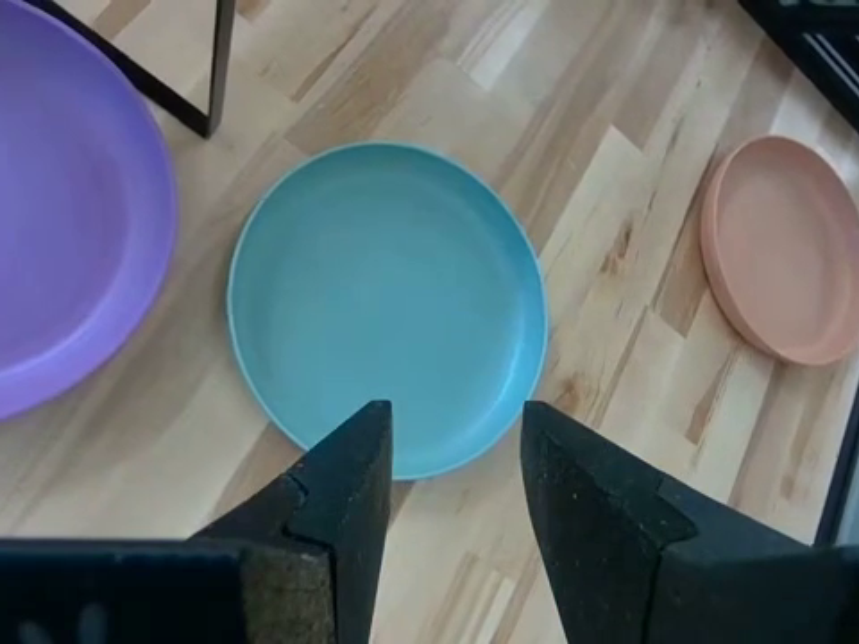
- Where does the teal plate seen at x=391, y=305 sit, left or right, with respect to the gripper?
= left
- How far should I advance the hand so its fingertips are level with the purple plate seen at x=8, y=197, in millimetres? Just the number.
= 173
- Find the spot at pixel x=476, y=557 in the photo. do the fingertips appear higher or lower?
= Higher.
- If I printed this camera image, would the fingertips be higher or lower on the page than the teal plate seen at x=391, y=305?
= Lower.
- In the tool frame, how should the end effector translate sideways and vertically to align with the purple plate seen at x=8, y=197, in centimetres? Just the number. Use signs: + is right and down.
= (-19.8, -2.1)
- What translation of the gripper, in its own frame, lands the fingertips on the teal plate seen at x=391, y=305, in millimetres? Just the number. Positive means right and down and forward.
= (-23, 47, 222)
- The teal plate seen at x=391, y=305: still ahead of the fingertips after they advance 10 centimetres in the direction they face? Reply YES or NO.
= YES.
